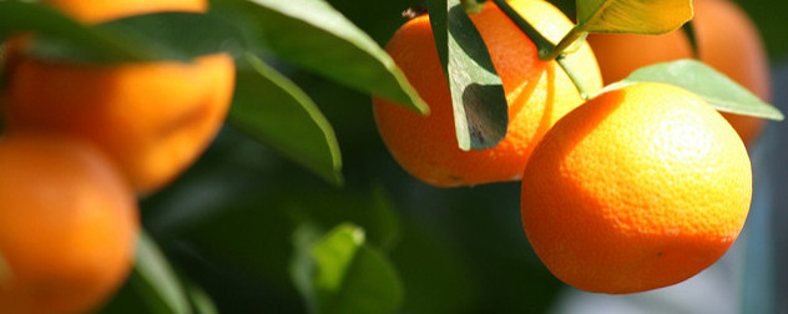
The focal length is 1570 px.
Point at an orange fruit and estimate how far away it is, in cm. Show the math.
Location: (636, 191)
Endpoints: (529, 238), (741, 143)
Size in pixels = √((741 − 529)² + (238 − 143)²) = 232 px
Real size ≈ 6.7 cm
Depth = focal length × real size ÷ size in pixels = 1570 × 6.7 ÷ 232 = 45.3 cm
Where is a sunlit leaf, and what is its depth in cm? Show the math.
Location: (705, 87)
Endpoints: (636, 70), (782, 114)
Size in pixels = √((782 − 636)² + (114 − 70)²) = 152 px
Real size ≈ 4.9 cm
Depth = focal length × real size ÷ size in pixels = 1570 × 4.9 ÷ 152 = 50.6 cm
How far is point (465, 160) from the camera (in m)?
0.481
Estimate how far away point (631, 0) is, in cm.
44.9
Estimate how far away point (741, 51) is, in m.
0.626
